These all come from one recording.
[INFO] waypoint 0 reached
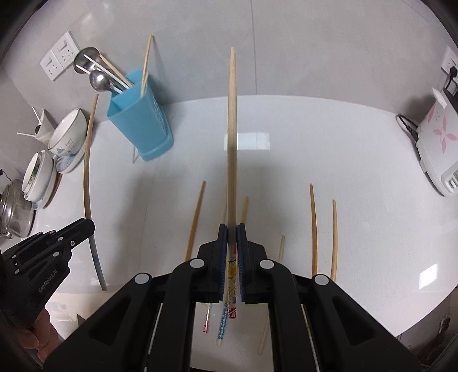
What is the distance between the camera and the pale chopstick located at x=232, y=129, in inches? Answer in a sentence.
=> The image puts the pale chopstick located at x=232, y=129 at a depth of 4.9 in.
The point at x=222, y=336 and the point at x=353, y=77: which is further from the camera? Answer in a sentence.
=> Looking at the point at x=222, y=336 and the point at x=353, y=77, the one further back is the point at x=353, y=77.
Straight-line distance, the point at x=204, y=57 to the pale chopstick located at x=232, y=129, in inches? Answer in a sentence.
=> The point at x=204, y=57 and the pale chopstick located at x=232, y=129 sit about 10.8 in from each other.
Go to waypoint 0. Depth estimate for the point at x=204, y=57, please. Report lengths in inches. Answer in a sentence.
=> Along the camera's viewing axis, the point at x=204, y=57 is 11.0 in out.
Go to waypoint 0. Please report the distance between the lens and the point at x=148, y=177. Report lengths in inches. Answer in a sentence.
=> The point at x=148, y=177 lies at roughly 12.4 in from the camera.
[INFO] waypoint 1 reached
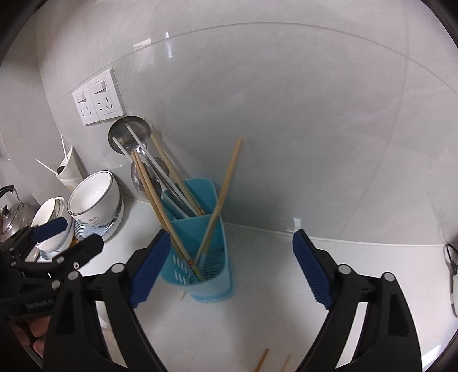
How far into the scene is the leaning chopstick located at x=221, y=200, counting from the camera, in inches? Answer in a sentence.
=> The image puts the leaning chopstick located at x=221, y=200 at a depth of 8.5 in.
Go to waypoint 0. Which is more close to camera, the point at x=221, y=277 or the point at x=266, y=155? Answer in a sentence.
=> Of the point at x=266, y=155 and the point at x=221, y=277, the one nearer the lens is the point at x=221, y=277.
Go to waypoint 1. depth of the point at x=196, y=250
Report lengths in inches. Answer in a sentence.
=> The camera is separated from the point at x=196, y=250 by 10.0 in.
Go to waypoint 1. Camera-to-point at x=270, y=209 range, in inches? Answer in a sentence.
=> The depth at the point at x=270, y=209 is 11.5 in.
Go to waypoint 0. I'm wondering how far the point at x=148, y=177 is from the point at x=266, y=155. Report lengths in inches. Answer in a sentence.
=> The actual distance between the point at x=266, y=155 and the point at x=148, y=177 is close to 8.8 in.
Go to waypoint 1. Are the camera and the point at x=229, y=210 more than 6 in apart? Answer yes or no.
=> yes
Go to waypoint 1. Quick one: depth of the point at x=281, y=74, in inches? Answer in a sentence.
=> Seen from the camera, the point at x=281, y=74 lies at a depth of 5.8 in.
